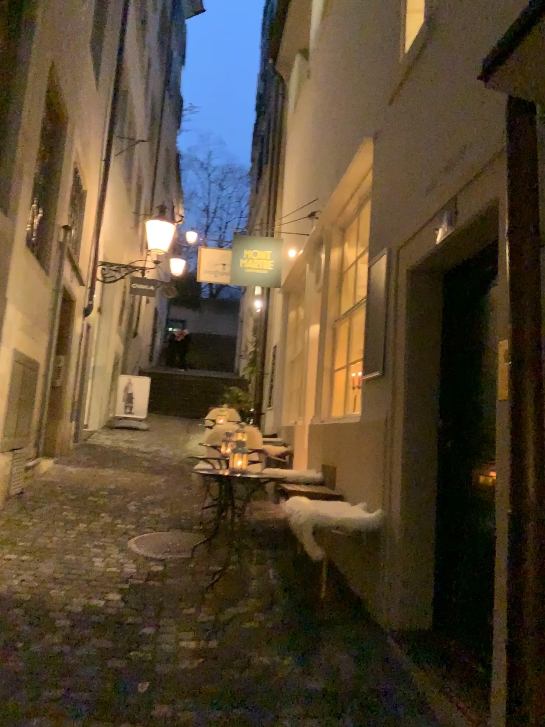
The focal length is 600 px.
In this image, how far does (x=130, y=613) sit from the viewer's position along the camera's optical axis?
3295mm

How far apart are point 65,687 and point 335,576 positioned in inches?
67.8

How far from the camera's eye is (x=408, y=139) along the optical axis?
3.33 meters

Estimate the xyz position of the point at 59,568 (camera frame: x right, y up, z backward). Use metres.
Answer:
(-1.35, -1.35, -3.83)

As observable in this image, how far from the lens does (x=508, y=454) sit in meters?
1.96

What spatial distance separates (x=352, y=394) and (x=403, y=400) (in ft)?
2.58

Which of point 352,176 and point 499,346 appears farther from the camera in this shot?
point 352,176

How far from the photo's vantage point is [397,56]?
362 centimetres

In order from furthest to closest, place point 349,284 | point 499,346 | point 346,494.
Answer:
point 349,284
point 346,494
point 499,346

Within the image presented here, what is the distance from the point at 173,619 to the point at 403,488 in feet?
4.71

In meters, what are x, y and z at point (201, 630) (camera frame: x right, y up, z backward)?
(-0.37, -1.44, -3.16)

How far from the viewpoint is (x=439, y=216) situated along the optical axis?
2754 millimetres

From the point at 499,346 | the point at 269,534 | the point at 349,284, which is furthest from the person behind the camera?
the point at 269,534

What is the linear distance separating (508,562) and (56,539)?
3.47 m

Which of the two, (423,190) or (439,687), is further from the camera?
(423,190)

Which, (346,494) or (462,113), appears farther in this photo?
(346,494)

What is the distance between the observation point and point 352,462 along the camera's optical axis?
3.85 m

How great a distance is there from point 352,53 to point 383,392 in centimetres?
279

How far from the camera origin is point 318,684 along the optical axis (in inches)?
104

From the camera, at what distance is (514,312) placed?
6.23ft

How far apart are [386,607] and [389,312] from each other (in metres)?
1.58

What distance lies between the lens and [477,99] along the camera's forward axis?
2459mm

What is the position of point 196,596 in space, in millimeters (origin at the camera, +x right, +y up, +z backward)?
(-456, -1451, -3633)
